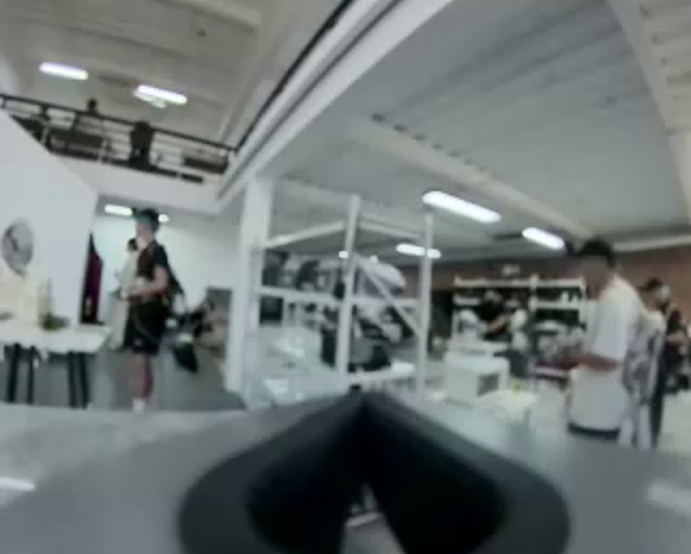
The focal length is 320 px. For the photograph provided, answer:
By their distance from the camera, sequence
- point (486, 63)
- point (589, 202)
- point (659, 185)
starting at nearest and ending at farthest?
point (486, 63), point (659, 185), point (589, 202)

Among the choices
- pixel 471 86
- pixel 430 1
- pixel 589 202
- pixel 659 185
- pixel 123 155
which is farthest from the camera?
pixel 123 155

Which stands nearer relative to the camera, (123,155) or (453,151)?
(453,151)

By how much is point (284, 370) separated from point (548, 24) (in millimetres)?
3431

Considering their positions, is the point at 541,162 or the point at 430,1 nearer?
the point at 430,1

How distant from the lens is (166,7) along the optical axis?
4456mm

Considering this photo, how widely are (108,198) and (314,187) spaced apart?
12.555 feet

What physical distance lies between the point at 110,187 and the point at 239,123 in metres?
3.730

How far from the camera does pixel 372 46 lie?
4.739ft

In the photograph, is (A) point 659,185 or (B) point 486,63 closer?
(B) point 486,63

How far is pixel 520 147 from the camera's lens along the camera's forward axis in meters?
2.558

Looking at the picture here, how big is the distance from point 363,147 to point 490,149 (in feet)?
4.041

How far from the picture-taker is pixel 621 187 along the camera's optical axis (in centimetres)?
303.7

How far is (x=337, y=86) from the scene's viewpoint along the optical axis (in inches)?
68.27

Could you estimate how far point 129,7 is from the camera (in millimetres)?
4317

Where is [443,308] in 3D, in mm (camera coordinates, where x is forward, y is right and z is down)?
(7028, 2173, 723)

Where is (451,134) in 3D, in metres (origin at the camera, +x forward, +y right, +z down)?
(2.503, 0.915, -1.220)

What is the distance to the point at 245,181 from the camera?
3.644 metres

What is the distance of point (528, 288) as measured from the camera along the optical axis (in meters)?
5.511

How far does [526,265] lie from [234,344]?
17.411 feet

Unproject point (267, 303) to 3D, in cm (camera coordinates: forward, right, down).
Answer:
(861.3, -210.6, 74.2)

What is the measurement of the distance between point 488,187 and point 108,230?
647.5cm

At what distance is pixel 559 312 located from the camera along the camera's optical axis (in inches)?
199.21
